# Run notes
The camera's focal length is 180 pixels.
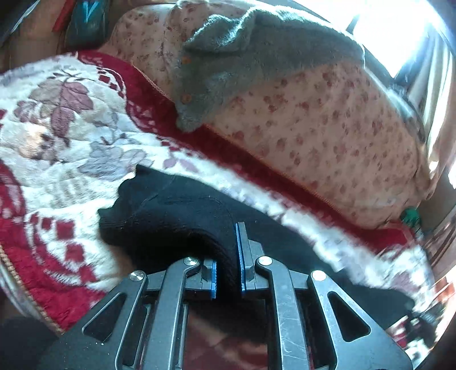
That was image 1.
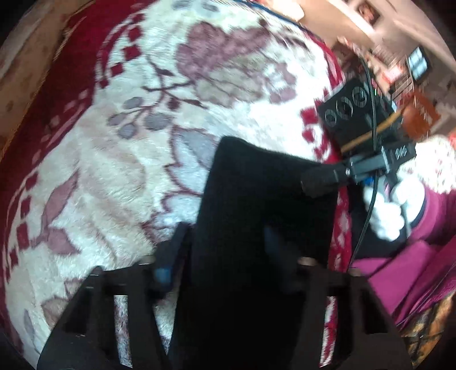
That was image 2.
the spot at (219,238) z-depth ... 10.9cm
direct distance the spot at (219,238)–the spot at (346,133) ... 18.9cm
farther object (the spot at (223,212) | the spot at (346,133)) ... the spot at (346,133)
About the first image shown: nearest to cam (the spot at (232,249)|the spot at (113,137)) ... the spot at (232,249)
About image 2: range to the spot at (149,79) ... 18.7cm
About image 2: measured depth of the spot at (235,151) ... 13.3cm
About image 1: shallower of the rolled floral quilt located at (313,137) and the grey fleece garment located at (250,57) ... the grey fleece garment
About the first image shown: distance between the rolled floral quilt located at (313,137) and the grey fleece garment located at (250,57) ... 28.7cm
